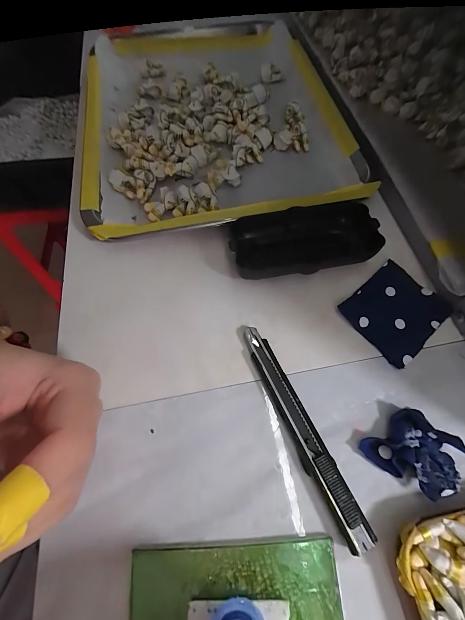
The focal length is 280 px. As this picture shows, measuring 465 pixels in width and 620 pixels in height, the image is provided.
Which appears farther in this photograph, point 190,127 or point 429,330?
point 190,127

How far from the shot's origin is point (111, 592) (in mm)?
141

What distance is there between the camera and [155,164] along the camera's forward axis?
0.838 feet

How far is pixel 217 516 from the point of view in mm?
155

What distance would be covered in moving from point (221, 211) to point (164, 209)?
0.181 feet

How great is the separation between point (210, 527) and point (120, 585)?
52mm

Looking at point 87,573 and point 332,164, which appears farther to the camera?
point 332,164

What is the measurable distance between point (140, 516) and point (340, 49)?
0.484 metres

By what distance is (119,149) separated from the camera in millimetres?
282

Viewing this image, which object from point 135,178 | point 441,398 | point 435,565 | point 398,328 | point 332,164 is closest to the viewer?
point 435,565

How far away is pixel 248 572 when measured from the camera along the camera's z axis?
140mm

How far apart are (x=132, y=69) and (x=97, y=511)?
1.529 ft

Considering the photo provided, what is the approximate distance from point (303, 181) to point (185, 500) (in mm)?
291

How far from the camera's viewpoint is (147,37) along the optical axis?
0.355 metres

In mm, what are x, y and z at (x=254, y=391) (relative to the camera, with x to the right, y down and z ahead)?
(15, 54, 184)

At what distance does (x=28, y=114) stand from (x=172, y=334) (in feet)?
2.922

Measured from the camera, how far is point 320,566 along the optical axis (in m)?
0.142

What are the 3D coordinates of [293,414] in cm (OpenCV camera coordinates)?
(3.8, 6.5, 17.1)

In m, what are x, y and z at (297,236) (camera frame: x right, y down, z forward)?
(0.054, -0.062, 0.231)

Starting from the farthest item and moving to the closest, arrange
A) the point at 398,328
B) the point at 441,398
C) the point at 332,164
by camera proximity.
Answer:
the point at 332,164
the point at 398,328
the point at 441,398

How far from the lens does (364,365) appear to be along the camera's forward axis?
19.1 centimetres

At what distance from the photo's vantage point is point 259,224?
0.222 meters

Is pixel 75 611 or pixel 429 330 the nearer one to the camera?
pixel 75 611
